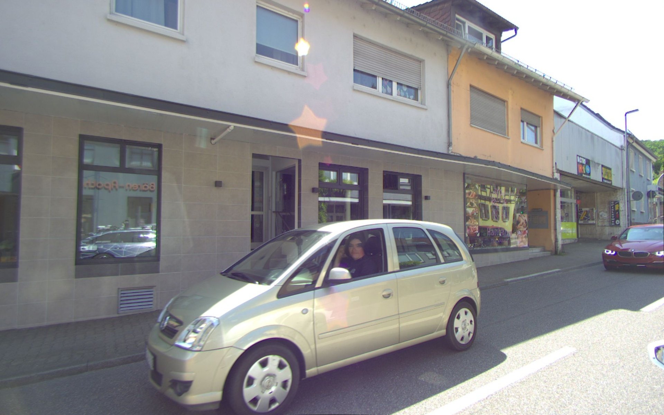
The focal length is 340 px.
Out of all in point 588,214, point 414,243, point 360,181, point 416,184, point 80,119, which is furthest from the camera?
point 588,214

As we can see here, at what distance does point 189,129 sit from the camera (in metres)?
6.29

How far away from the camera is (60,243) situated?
518cm

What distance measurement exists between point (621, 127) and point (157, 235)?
28.2m

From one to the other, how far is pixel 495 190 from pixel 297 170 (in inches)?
353

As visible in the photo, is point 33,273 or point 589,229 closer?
point 33,273

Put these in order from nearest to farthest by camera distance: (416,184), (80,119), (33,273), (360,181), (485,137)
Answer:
1. (33,273)
2. (80,119)
3. (360,181)
4. (416,184)
5. (485,137)

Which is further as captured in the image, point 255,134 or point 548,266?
point 548,266

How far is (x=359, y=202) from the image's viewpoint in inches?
338

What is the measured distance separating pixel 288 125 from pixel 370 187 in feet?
8.38

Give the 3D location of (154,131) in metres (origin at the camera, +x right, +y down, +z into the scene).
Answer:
(-3.15, -1.32, 5.96)

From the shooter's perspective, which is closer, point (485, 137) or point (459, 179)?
point (459, 179)

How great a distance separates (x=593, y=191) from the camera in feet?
76.9

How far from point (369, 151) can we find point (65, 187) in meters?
6.06

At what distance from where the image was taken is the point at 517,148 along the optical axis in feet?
42.9

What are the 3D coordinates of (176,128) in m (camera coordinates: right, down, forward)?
(-2.84, -1.42, 6.13)

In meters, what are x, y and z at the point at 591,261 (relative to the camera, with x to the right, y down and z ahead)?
(9.57, 1.84, 12.69)

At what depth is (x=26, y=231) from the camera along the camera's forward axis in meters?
4.99

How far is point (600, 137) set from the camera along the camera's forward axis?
77.8 ft

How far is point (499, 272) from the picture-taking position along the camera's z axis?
9.84 metres

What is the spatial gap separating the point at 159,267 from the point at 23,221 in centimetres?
194

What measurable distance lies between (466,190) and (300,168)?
19.4 feet

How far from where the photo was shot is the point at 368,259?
431cm
